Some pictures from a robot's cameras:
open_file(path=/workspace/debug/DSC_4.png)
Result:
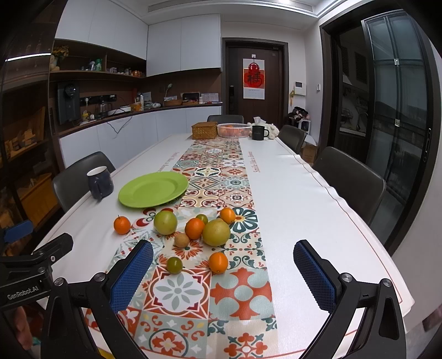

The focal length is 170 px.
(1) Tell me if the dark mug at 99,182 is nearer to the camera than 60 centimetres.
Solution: Yes.
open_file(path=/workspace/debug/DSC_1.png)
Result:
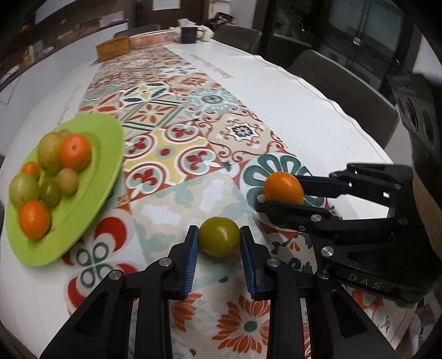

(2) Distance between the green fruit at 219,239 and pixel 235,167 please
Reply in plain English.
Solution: The 3D distance between the green fruit at 219,239 and pixel 235,167 comes to 8.8 centimetres.
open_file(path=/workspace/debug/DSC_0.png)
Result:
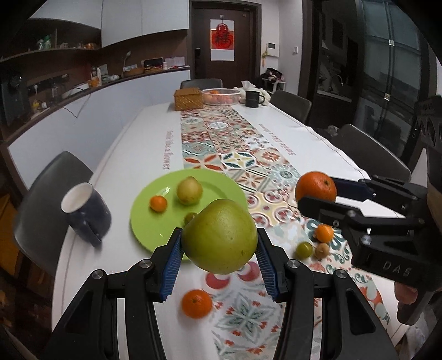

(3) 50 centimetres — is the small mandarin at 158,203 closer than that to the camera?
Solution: Yes.
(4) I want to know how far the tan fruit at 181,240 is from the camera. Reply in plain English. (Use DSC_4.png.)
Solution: Seen from the camera, the tan fruit at 181,240 lies at a depth of 29.2 centimetres.
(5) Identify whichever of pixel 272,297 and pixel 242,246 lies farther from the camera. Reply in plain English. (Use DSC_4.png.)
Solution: Of pixel 272,297 and pixel 242,246, the more distant from the viewpoint is pixel 242,246.
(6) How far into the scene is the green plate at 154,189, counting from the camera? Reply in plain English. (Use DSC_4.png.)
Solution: The green plate at 154,189 sits 49.4 centimetres from the camera.
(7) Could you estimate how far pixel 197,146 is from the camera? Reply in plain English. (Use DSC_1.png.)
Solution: Pixel 197,146 is at a depth of 18.4 centimetres.
